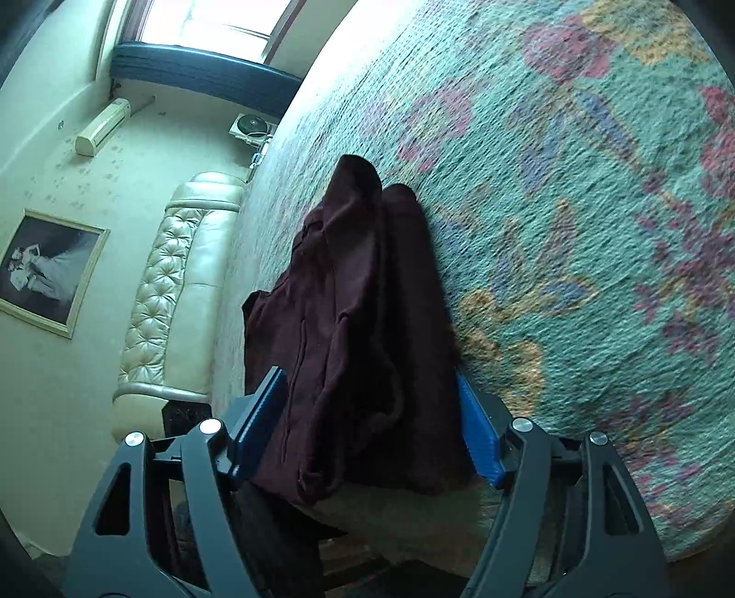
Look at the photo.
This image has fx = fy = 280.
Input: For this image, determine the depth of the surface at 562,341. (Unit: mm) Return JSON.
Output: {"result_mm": 84}
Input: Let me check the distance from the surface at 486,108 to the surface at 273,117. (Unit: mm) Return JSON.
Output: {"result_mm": 3019}
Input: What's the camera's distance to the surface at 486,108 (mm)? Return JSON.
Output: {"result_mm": 128}
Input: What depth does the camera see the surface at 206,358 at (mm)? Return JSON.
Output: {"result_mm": 1261}
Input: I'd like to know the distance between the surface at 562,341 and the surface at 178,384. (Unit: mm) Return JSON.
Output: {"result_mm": 1528}
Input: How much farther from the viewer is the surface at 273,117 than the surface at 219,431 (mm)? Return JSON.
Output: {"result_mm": 2284}
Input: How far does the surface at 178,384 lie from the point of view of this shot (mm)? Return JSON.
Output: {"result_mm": 1156}
